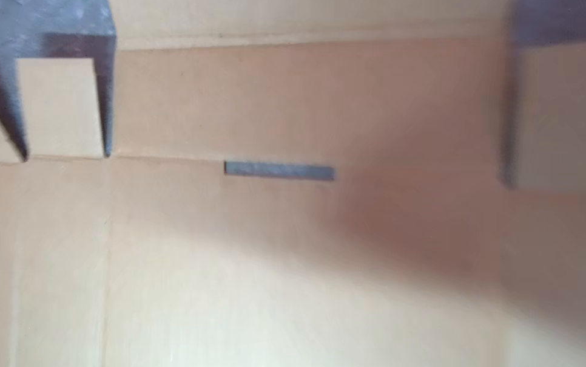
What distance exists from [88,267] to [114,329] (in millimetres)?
27

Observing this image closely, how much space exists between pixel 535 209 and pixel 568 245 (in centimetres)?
1.3

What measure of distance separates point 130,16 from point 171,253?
3.72 inches

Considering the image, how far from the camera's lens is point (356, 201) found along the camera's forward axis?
0.15 meters

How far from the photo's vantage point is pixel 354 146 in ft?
0.50

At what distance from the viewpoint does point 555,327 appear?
0.15 meters

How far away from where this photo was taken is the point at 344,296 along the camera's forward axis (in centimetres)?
15.4

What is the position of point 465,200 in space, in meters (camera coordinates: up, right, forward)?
(-0.005, 0.054, 0.150)

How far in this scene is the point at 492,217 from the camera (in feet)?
0.49

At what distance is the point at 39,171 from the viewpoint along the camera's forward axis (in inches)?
6.53

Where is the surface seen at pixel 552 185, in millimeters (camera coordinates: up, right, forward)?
(0, 77, 148)

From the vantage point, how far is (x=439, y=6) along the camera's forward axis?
0.15 metres

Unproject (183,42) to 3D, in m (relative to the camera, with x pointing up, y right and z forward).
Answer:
(0.053, -0.045, 0.159)

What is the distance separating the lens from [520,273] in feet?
0.49

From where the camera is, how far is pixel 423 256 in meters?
0.15

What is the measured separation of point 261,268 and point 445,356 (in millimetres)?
66

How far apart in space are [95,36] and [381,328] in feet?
0.51

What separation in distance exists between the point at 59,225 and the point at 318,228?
0.367 feet
